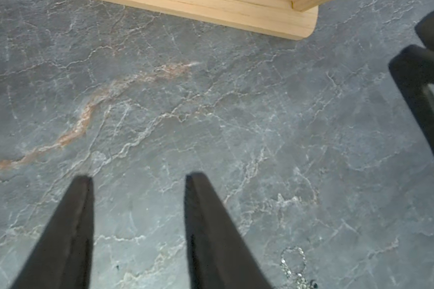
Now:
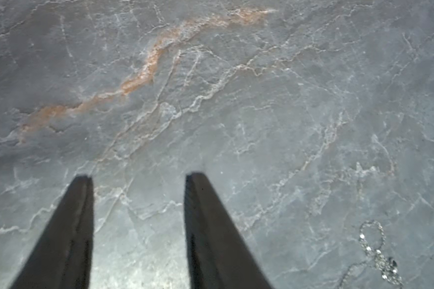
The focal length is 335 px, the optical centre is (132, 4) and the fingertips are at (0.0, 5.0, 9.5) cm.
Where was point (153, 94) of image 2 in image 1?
[86, 144]
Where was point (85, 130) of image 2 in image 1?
[27, 179]
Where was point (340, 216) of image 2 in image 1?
[261, 243]
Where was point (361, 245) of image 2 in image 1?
[282, 269]
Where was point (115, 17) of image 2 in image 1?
[53, 82]
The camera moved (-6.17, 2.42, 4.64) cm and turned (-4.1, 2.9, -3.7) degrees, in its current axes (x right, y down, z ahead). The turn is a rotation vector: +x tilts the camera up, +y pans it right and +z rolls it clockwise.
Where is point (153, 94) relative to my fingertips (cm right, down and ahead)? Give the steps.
Match in image 1: (86, 144)
Lens distortion: small
Without the rotation = (86, 144) rotated by (4.1, -2.9, 3.7) degrees = (62, 114)
Shift in x = 62 - 153 = -91 px
Pixels from centre = 62 - 132 = -70 px
Depth = (focal length * move right - pixels from centre * move ahead) / shift = (335 * (-6.17) - (-70) * 4.64) / (-91) = (-2066.95 - (-324.8)) / (-91) = -1742.15 / (-91) = 19.1 cm
Right of the camera ~ 1.2 cm
Down from the camera ~ 4.8 cm
Offset = (right, down, depth) - fingertips = (1.2, 4.8, 19.1) - (0.0, 5.0, 9.5) = (1.2, -0.2, 9.6) cm
Is that point where the fingertips would close? no
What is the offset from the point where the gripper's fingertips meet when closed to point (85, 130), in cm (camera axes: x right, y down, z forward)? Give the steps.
Match in image 1: (27, 179)
Lens distortion: small
Without the rotation = (27, 179) rotated by (4.1, -2.9, 3.7) degrees = (2, 145)
Shift in x = 2 - 85 = -83 px
Pixels from centre = 2 - 132 = -130 px
Depth = (focal length * move right - pixels from centre * move ahead) / shift = (335 * (-6.17) - (-130) * 4.64) / (-83) = (-2066.95 - (-603.2)) / (-83) = -1463.75 / (-83) = 17.6 cm
Right of the camera ~ -2.5 cm
Down from the camera ~ 6.3 cm
Offset = (right, down, depth) - fingertips = (-2.5, 6.3, 17.6) - (0.0, 5.0, 9.5) = (-2.5, 1.3, 8.1) cm
Is that point where the fingertips would close? no
